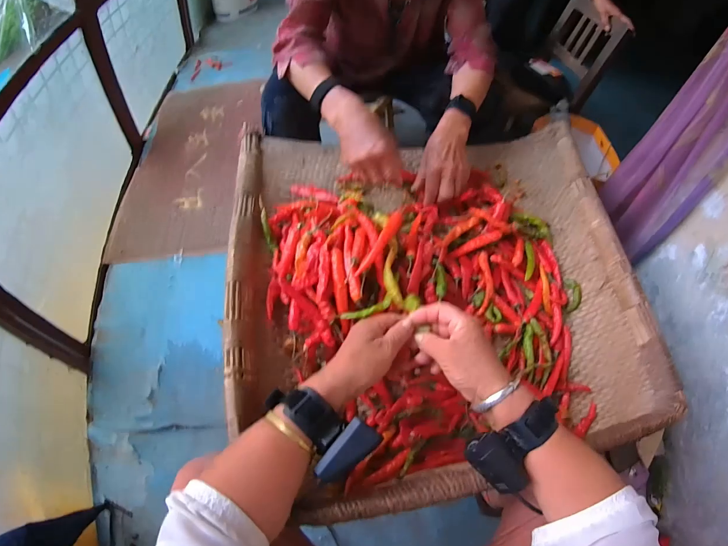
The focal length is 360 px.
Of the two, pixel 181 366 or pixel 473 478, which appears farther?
pixel 181 366

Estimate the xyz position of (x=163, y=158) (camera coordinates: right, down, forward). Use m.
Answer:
(-0.714, -0.385, 1.081)

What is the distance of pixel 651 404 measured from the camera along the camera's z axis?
0.361m

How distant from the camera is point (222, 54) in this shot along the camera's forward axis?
143.3cm

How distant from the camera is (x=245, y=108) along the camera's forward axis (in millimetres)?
1219

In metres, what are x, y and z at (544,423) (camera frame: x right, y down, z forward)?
(0.161, 0.141, 0.282)

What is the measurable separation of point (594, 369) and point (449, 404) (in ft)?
0.774

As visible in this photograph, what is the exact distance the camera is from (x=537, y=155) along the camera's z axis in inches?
25.46

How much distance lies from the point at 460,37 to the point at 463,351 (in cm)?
59.1

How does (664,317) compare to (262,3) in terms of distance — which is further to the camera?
(262,3)

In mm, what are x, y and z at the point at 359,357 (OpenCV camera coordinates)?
(-5, 79, 335)

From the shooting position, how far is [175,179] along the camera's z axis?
1.047m

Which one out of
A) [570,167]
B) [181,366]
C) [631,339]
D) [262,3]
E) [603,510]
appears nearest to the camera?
[603,510]

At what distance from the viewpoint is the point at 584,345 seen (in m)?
0.475

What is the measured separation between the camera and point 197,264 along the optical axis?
3.016 ft

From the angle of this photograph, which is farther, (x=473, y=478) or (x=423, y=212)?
(x=423, y=212)

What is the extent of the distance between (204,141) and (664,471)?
1.687 m

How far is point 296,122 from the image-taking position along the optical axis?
0.612 m

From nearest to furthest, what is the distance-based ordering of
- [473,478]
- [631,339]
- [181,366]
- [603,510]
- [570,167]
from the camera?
1. [603,510]
2. [473,478]
3. [631,339]
4. [570,167]
5. [181,366]

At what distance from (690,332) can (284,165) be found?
0.878 metres

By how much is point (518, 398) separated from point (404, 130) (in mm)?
1015

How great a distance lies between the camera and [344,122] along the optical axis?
19.61 inches

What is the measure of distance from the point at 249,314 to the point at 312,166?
32.4cm
